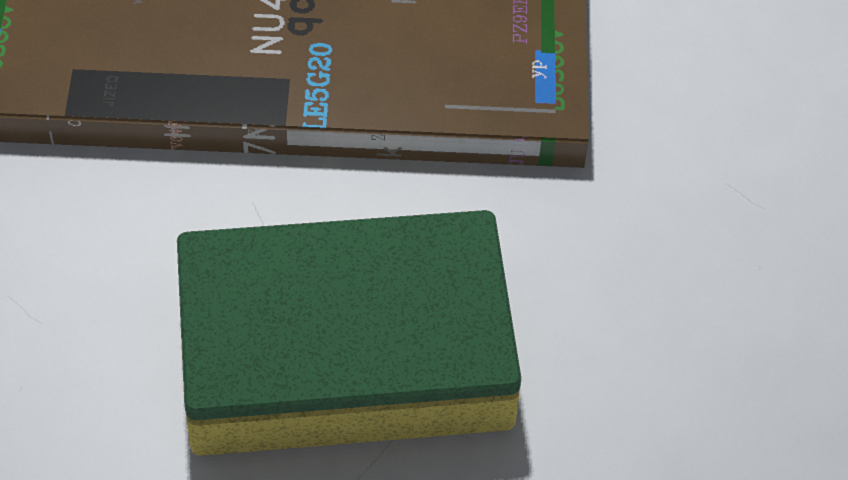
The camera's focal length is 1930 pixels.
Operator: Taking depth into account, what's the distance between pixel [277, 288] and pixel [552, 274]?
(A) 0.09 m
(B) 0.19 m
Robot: (A)
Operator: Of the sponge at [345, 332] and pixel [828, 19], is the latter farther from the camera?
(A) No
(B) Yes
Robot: (B)
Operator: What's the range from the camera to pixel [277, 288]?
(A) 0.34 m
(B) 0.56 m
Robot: (B)
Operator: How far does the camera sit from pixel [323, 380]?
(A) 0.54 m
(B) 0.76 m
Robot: (A)
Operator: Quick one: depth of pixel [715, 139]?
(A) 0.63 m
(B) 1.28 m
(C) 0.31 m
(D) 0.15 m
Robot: (A)
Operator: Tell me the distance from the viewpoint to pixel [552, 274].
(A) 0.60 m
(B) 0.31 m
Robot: (A)
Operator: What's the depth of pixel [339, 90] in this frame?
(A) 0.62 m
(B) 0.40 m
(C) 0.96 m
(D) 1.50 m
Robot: (A)
